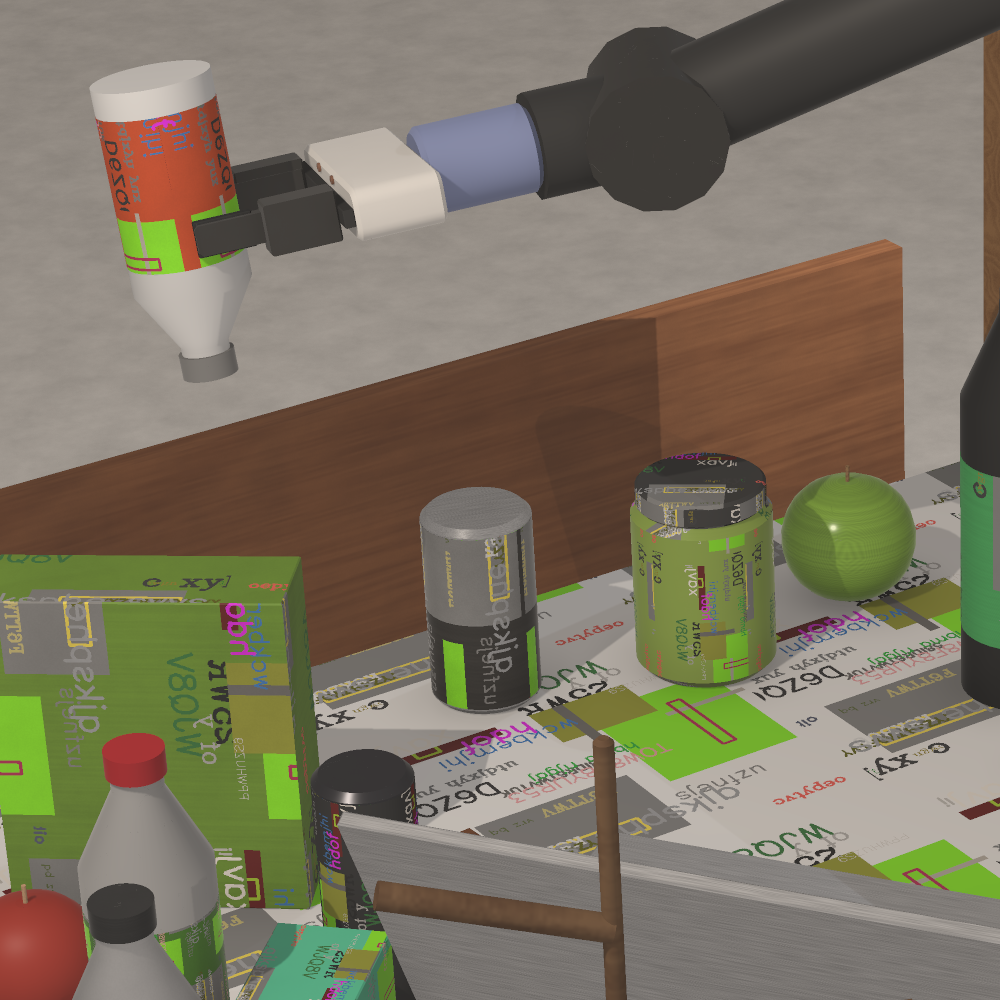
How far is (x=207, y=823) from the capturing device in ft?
6.608

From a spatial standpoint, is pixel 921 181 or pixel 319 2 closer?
pixel 921 181

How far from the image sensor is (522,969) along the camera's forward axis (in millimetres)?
1785

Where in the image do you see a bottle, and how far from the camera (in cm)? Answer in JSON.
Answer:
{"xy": [164, 200], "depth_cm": 193.3}

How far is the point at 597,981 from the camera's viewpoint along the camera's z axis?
1.768 m

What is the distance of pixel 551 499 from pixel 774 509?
0.616ft

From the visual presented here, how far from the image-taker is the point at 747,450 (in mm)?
2573

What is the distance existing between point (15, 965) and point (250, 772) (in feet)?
0.569

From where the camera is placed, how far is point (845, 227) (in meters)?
4.590

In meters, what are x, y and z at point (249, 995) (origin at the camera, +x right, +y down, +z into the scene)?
(-0.122, 0.241, 1.820)

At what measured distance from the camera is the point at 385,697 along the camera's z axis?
224.4cm

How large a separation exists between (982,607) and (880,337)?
0.465m

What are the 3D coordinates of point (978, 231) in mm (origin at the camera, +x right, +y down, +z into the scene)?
(583, -327, 4553)

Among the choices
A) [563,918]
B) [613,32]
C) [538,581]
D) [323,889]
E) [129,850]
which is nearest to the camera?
[563,918]

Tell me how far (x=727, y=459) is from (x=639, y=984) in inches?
21.54

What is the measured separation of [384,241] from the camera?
4.635 meters

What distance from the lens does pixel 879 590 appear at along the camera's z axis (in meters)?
2.300

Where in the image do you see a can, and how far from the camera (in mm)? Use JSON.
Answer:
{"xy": [481, 599], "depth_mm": 2181}

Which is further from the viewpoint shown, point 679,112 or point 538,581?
point 538,581
